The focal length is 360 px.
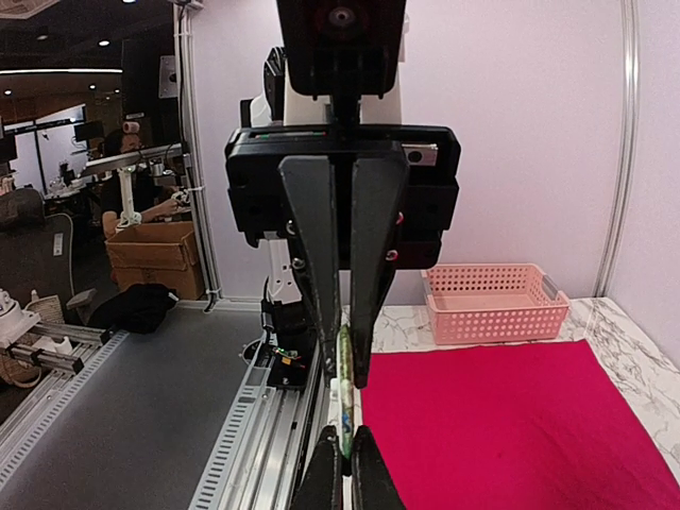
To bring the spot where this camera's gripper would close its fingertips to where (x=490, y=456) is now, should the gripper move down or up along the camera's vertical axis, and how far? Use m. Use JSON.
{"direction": "down", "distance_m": 0.228}

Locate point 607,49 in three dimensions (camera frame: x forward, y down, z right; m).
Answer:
(0.587, -0.470, 0.613)

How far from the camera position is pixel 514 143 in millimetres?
706

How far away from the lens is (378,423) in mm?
497

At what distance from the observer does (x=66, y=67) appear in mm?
3216

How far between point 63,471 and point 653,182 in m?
1.253

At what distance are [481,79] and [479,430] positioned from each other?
661 millimetres

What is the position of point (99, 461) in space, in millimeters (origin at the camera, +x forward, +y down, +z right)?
(412, 324, -377)

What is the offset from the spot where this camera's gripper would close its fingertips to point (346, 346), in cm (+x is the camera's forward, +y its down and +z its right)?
(0.6, -2.7, 0.0)

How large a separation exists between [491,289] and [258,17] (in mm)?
810

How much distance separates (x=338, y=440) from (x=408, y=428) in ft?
1.516

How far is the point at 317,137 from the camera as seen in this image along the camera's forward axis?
0.455 feet

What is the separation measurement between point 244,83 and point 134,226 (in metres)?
0.568

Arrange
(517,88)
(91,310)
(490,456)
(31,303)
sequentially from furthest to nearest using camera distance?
1. (91,310)
2. (31,303)
3. (517,88)
4. (490,456)

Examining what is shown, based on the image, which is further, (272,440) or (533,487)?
(272,440)

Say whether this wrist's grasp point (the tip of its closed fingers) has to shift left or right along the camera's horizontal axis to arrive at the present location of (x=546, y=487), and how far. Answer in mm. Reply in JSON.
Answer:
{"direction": "right", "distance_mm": 266}

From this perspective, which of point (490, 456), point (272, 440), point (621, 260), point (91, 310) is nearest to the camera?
point (490, 456)

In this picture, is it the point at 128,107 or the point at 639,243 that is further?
the point at 128,107

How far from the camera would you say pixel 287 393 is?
1.922 feet

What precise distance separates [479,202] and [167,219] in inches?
45.67

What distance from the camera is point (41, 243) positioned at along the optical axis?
118.7 cm

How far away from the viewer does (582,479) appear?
34.7 cm

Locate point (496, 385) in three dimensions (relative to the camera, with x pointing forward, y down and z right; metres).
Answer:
(0.550, 0.224, 0.263)

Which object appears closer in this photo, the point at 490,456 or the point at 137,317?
the point at 490,456

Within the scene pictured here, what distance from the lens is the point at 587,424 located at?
432 millimetres

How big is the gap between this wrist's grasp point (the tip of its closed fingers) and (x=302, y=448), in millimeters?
454

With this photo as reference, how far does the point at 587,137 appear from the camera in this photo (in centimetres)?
67.7
